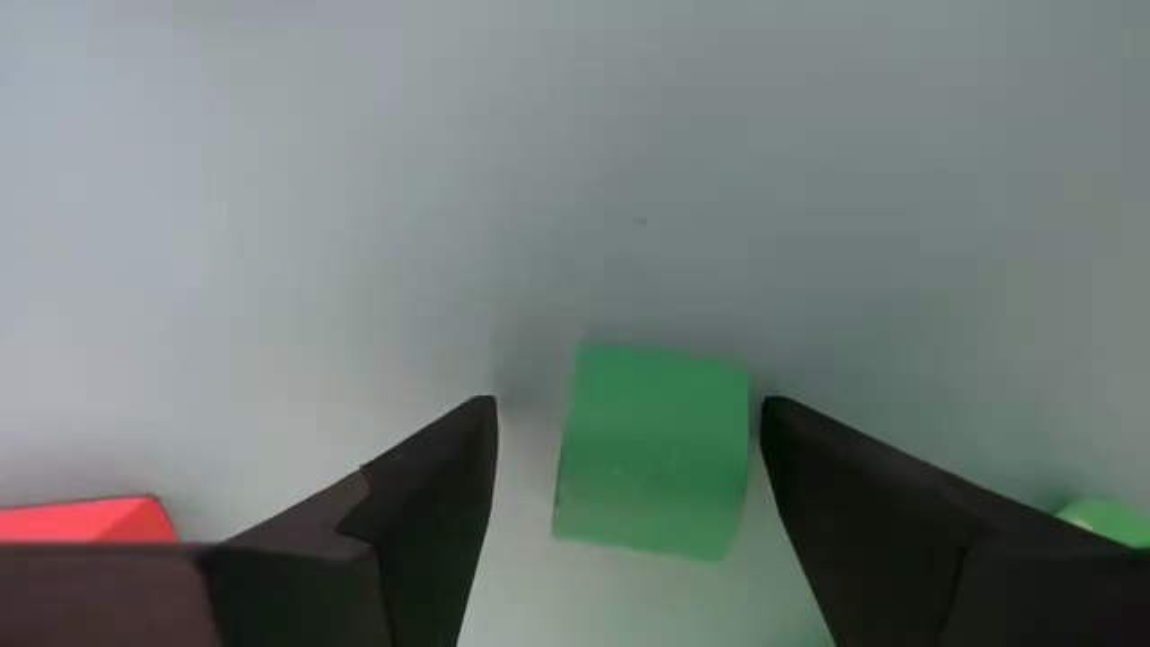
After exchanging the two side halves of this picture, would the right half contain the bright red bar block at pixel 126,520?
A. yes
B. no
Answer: A.
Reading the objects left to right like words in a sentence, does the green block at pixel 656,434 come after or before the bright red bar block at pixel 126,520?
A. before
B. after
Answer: B.
